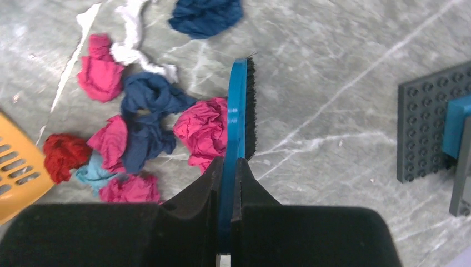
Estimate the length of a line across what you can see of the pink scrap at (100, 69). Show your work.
Real size ≈ 5.2 cm
Opposite edges: (97, 100), (104, 34)
Size in pixels = √((104 - 97)² + (100 - 34)²) = 66 px
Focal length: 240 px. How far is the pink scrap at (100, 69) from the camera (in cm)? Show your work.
Depth = focal length × real size / size in pixels = 240 × 5.2 / 66 = 18.9 cm
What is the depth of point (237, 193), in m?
0.088
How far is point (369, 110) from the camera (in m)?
0.254
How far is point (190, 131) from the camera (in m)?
0.209
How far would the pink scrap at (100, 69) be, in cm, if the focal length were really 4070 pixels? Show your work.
Depth = focal length × real size / size in pixels = 4070 × 5.2 / 66 = 320.7 cm
